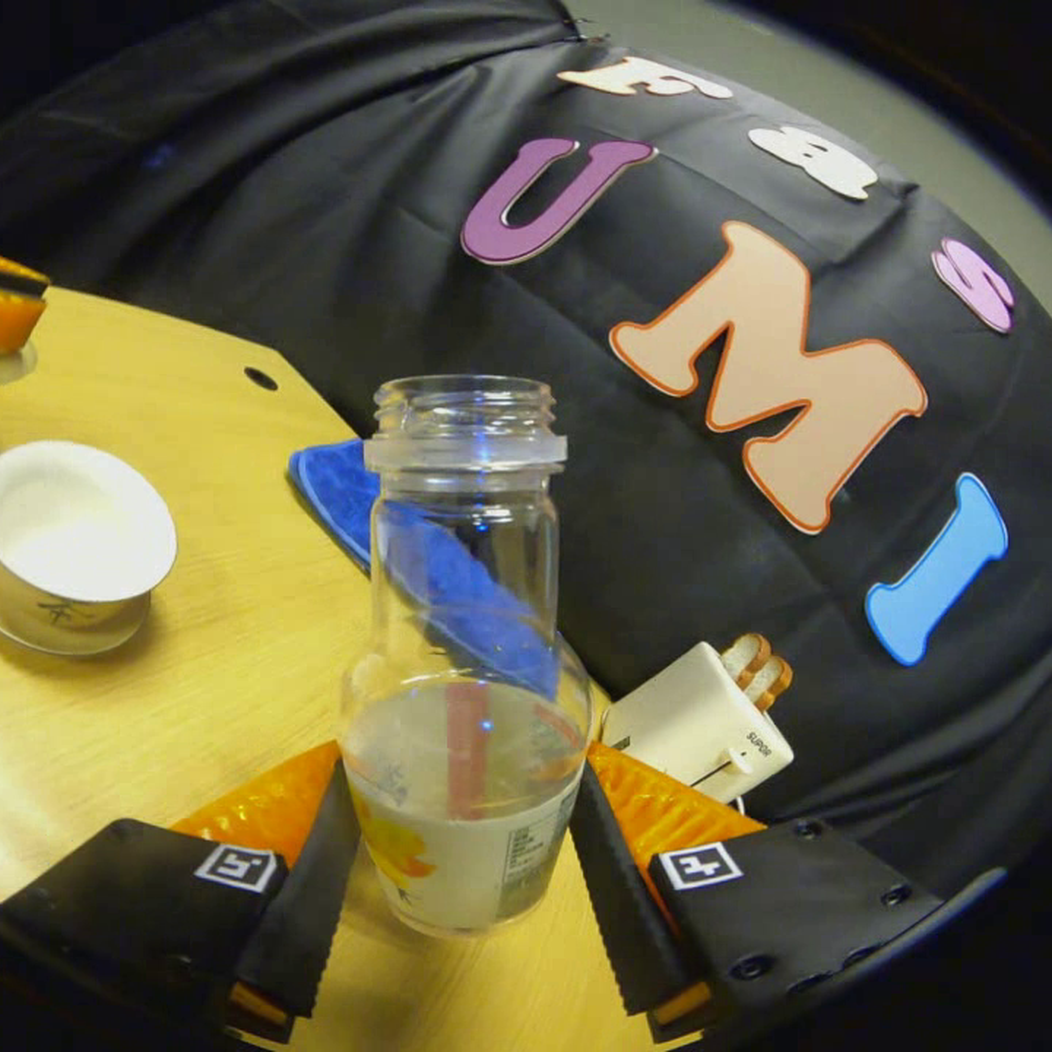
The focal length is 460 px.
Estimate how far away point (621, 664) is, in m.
0.54
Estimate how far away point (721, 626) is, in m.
0.49
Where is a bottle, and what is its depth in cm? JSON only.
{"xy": [466, 706], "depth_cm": 9.0}
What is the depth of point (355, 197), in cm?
60.8
